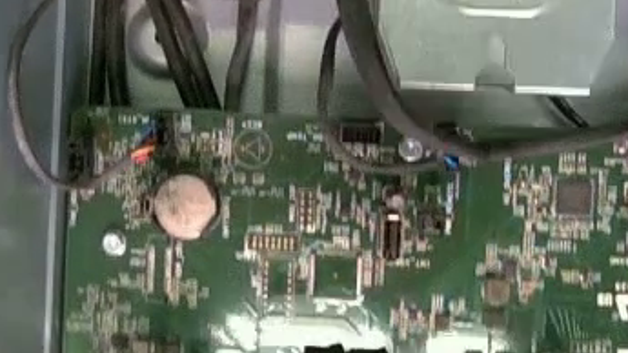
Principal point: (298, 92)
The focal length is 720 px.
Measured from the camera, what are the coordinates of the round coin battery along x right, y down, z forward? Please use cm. -3.5, 3.5, 22.7
